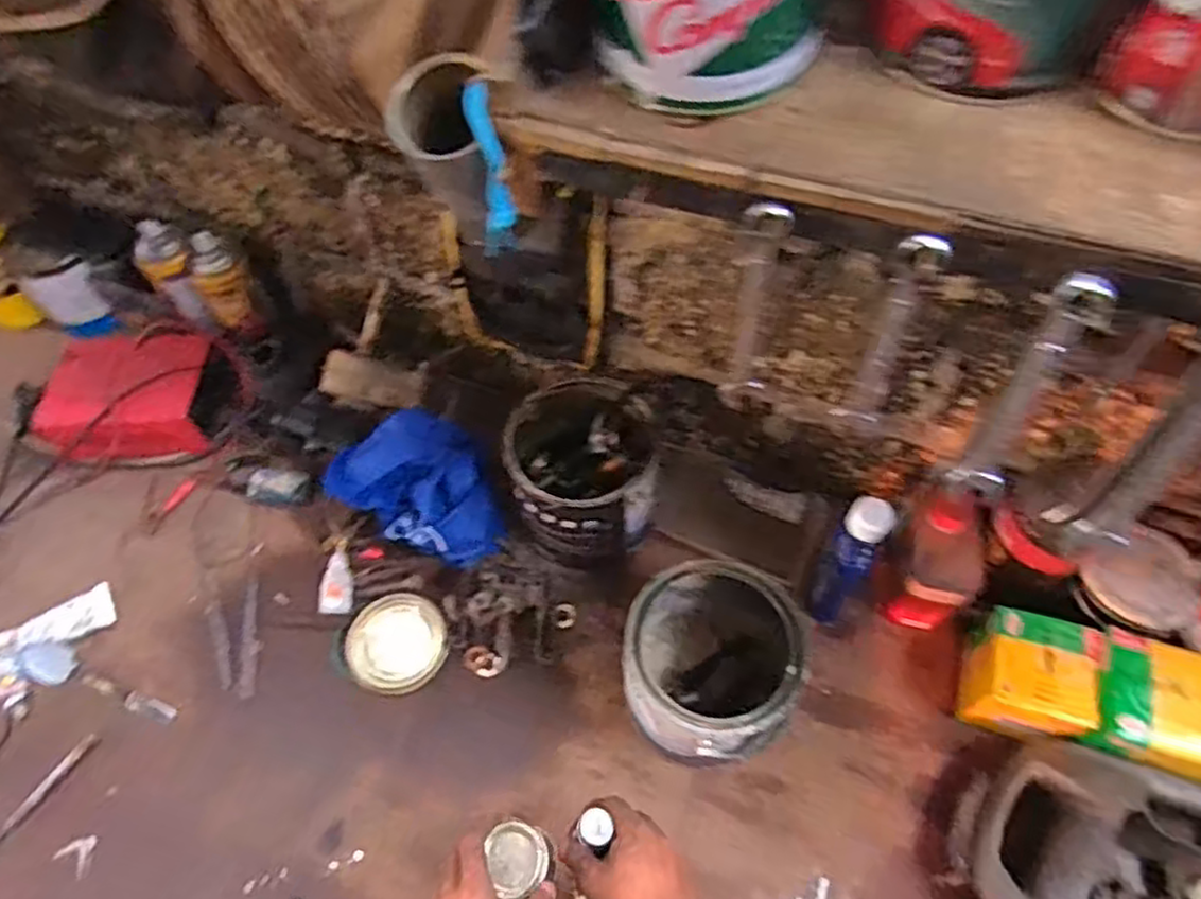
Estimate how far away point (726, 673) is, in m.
0.657
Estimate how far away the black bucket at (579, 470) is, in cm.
83.6
